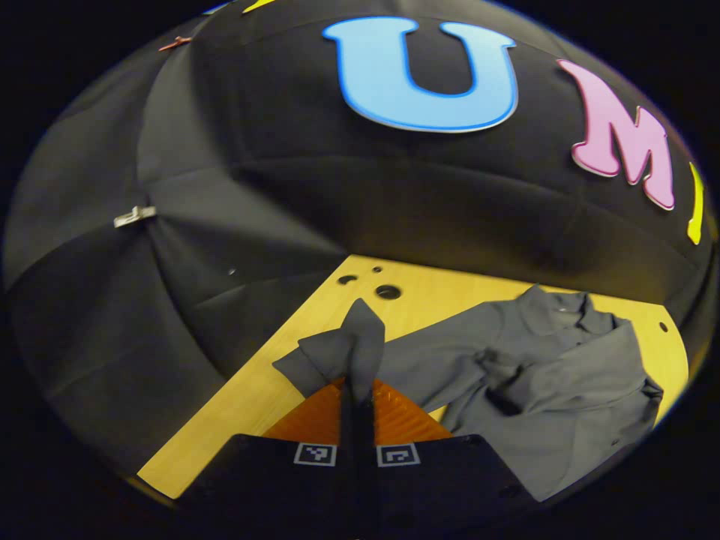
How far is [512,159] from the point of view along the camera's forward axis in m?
0.30

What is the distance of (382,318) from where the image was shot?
430 millimetres

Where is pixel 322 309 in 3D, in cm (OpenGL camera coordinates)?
(-7.3, -8.8, -46.4)

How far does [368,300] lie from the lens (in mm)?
482

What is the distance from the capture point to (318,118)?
35.6 centimetres

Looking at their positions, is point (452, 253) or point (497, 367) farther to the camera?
point (452, 253)

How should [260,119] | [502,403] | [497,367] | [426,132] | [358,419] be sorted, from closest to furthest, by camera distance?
[358,419], [502,403], [497,367], [426,132], [260,119]

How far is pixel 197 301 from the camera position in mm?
499

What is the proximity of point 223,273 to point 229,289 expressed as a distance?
52 millimetres

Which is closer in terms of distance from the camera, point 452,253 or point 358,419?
point 358,419

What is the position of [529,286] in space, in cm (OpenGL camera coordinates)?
(39.9, -4.0, -46.2)

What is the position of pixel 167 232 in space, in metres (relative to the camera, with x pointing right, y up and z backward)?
(-0.445, 0.103, -0.419)

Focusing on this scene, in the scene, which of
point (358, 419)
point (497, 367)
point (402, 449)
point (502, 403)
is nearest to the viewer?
point (402, 449)

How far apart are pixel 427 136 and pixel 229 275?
554mm

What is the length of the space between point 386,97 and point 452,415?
526 millimetres

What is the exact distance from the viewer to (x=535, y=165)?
28.6 centimetres

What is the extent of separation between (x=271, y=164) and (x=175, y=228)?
28.0 centimetres

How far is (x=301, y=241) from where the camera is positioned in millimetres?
570

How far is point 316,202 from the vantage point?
1.631 ft

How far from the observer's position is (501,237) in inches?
16.27

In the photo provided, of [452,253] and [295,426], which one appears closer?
[295,426]

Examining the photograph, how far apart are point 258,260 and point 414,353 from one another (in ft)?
1.45

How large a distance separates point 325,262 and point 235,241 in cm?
23.8
